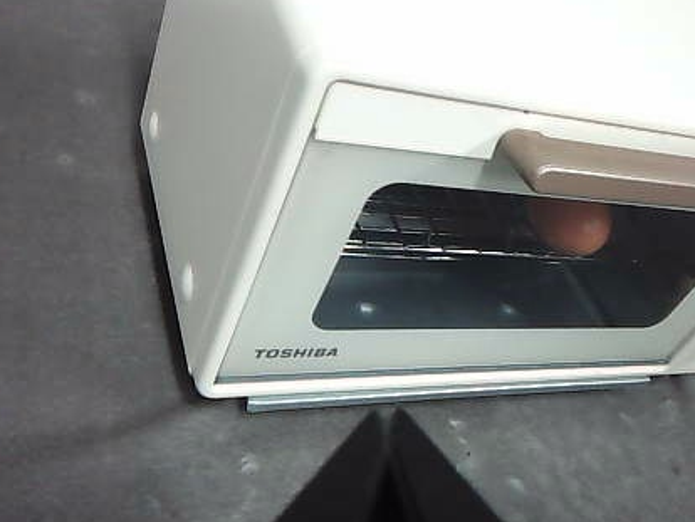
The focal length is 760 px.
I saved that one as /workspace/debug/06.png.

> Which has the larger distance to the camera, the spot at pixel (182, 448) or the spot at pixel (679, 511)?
spot at pixel (679, 511)
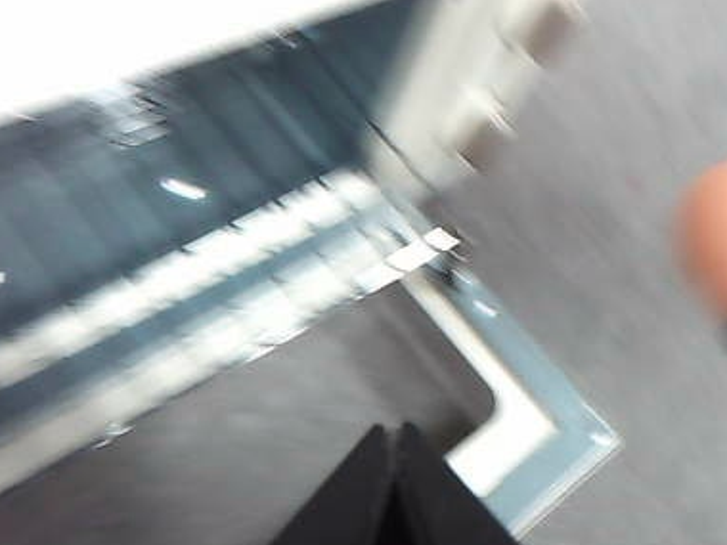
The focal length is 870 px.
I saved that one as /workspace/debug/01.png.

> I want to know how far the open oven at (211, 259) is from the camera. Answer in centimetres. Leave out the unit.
42.6
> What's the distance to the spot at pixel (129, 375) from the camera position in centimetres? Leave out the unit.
39.9
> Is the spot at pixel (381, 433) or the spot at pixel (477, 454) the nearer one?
spot at pixel (381, 433)
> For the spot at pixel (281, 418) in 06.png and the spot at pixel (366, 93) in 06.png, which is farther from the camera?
spot at pixel (281, 418) in 06.png
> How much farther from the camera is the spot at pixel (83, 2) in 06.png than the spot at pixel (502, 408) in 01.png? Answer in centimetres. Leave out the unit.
19.9
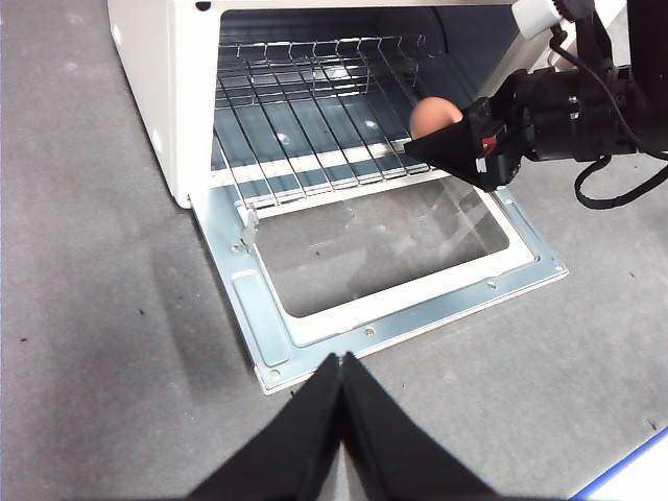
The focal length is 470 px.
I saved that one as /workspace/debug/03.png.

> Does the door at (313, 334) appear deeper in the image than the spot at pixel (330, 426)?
Yes
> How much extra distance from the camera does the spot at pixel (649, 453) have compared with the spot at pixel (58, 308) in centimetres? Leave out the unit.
7.1
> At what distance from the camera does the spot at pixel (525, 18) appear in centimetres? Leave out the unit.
34.0
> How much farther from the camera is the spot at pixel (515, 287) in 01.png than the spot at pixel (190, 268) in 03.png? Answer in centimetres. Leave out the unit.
11.2
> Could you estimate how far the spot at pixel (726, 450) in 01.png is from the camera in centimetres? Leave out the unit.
47.1
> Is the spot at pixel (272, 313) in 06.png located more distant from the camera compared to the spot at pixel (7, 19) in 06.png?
No
